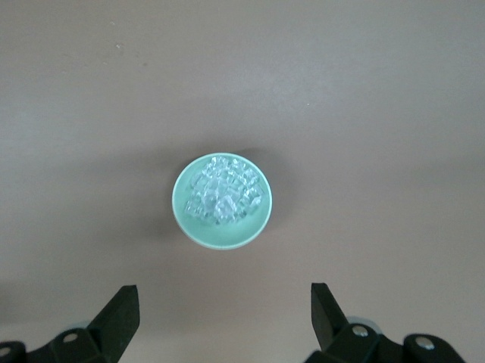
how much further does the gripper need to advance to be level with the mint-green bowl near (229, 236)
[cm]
Approximately 25.4cm.
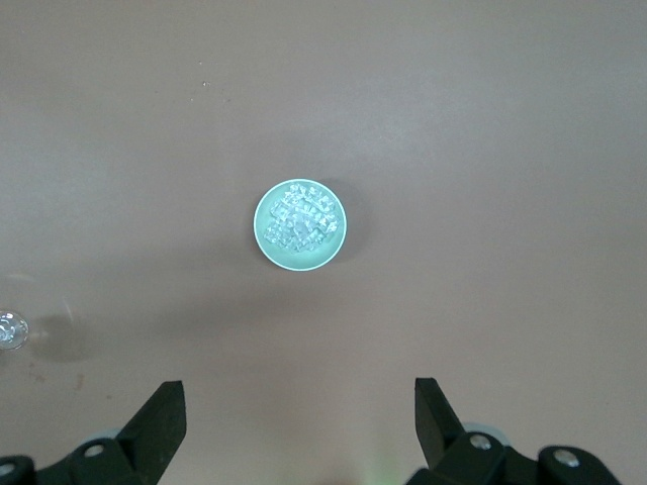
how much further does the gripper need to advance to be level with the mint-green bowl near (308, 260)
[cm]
Approximately 43.3cm.
